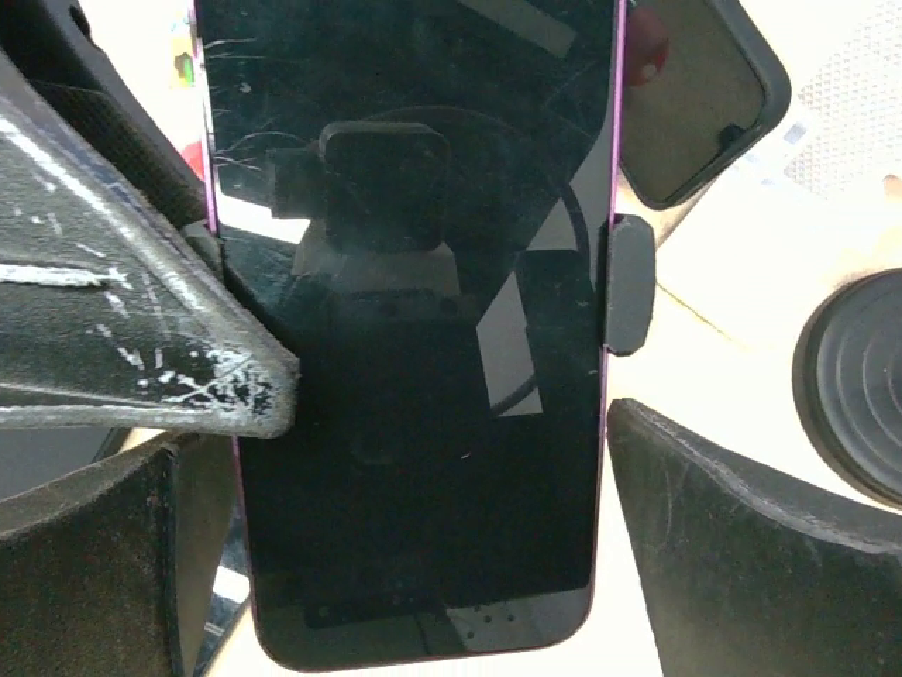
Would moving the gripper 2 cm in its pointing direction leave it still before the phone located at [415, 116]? nope
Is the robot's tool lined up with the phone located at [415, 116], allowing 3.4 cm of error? nope
